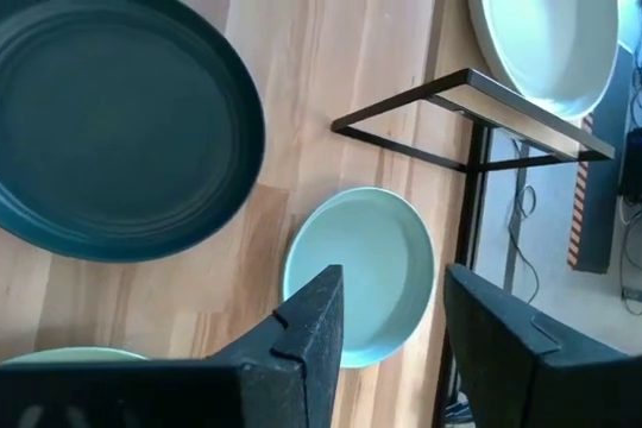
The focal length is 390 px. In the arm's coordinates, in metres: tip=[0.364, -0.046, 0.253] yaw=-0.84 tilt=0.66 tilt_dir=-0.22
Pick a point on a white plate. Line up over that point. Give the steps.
White plate: at (363, 233)
Going straight down, the gripper lands at: (210, 236)
Gap right in the image ≈ 0.158 m
Gap up in the image ≈ -0.001 m
Image right, in the arm's axes = (cos(yaw), sin(yaw)) = (cos(-0.84), sin(-0.84)) = (0.667, -0.745)
Image up, in the arm's axes = (-sin(yaw), cos(yaw)) = (0.745, 0.667)
Move = gap right × image right + gap up × image up = 0.158 × (0.667, -0.745) + (-0.001) × (0.745, 0.667) = (0.105, -0.118) m
New position = tip + move = (0.364, -0.046) + (0.105, -0.118) = (0.469, -0.164) m
Length of the move = √(0.105² + (-0.118)²) = 0.158 m
Already lined up (within 0.02 m)? 0.158 ≥ 0.02, so no
